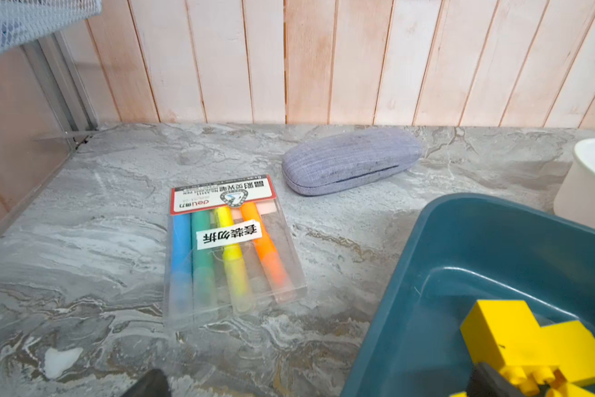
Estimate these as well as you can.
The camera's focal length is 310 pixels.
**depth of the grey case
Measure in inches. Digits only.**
11.7

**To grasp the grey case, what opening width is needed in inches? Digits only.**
2.2

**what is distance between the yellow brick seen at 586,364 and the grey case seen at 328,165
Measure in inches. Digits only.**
9.0

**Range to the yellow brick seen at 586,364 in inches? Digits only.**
7.2

